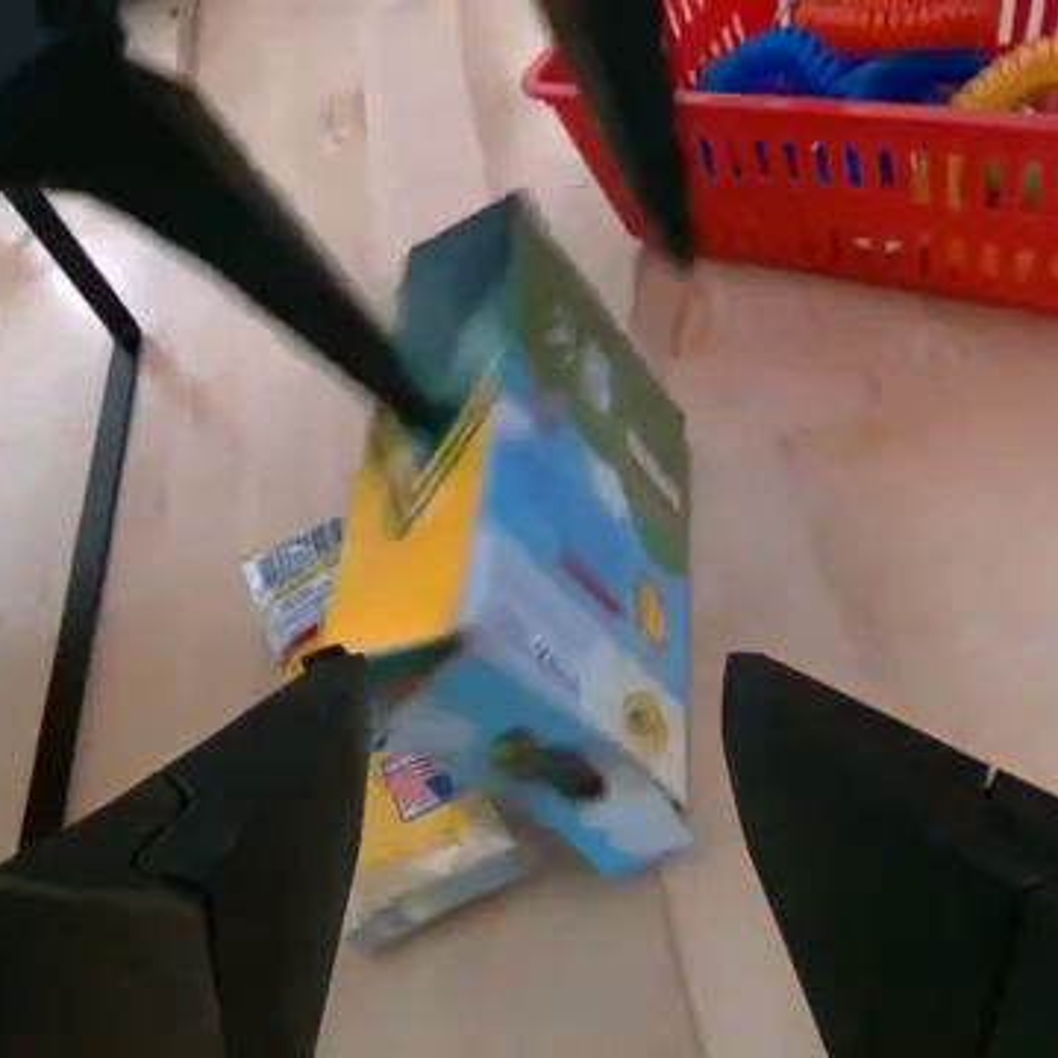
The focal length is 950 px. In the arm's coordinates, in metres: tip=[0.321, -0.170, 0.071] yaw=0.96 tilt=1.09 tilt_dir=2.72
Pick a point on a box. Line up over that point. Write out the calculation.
Box: at (506, 603)
Spot straight below the gripper: (687, 930)
Gap right in the image ≈ -0.009 m
Gap up in the image ≈ 0.025 m
Image right, in the arm's axes = (cos(yaw), sin(yaw)) = (cos(0.96), sin(0.96)) = (0.574, 0.819)
Image up, in the arm's axes = (-sin(yaw), cos(yaw)) = (-0.819, 0.574)
Move = gap right × image right + gap up × image up = -0.009 × (0.574, 0.819) + 0.025 × (-0.819, 0.574) = (-0.026, 0.007) m
Target = tip + move = (0.321, -0.170) + (-0.026, 0.007) = (0.295, -0.163) m
Length of the move = √((-0.026)² + 0.007²) = 0.027 m
Lined up to begin with (within 0.02 m)? 0.027 ≥ 0.02, so no
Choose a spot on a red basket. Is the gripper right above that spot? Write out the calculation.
Red basket: at (997, 207)
Spot straight below the gripper: (687, 930)
Gap right in the image ≈ 0.090 m
Gap up in the image ≈ 0.121 m
Image right, in the arm's axes = (cos(yaw), sin(yaw)) = (cos(0.96), sin(0.96)) = (0.574, 0.819)
Image up, in the arm's axes = (-sin(yaw), cos(yaw)) = (-0.819, 0.574)
Move = gap right × image right + gap up × image up = 0.090 × (0.574, 0.819) + 0.121 × (-0.819, 0.574) = (-0.047, 0.143) m
Target = tip + move = (0.321, -0.170) + (-0.047, 0.143) = (0.274, -0.027) m
Length of the move = √((-0.047)² + 0.143²) = 0.151 m
Lined up (within 0.02 m)? 0.151 ≥ 0.02, so no
